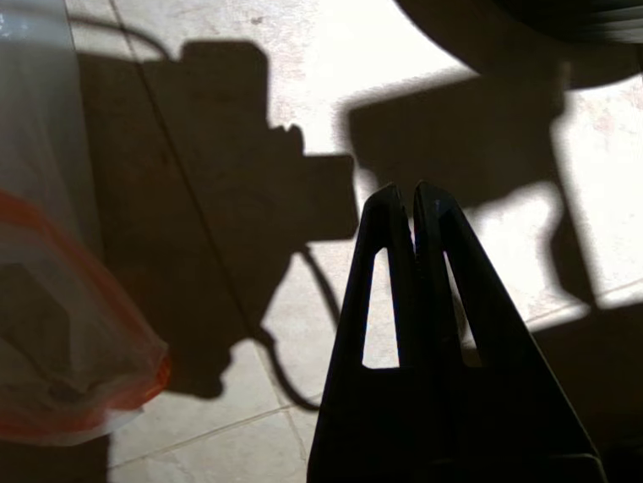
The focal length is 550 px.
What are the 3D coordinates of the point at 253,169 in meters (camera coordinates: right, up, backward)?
(-0.044, 0.047, -0.362)

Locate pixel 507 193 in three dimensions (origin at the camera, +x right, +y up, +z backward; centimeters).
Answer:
(13.0, 3.4, -37.8)

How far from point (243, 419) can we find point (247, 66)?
247 millimetres

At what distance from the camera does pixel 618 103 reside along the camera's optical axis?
1.223ft

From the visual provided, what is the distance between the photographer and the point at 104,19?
334mm

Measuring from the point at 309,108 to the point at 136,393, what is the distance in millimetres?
212

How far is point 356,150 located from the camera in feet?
1.193

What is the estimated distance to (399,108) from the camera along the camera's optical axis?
0.358 meters

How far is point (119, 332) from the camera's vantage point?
0.341 meters

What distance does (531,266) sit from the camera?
0.392 m

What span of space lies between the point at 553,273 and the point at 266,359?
0.218 metres

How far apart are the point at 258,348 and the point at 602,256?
0.854 ft

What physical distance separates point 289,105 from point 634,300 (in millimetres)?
296

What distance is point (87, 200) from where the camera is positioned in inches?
14.07

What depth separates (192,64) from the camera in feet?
1.126

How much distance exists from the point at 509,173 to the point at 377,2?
145 millimetres

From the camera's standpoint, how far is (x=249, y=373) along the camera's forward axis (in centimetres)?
39.9

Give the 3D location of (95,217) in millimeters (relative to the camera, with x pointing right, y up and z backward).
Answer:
(-144, 15, -363)
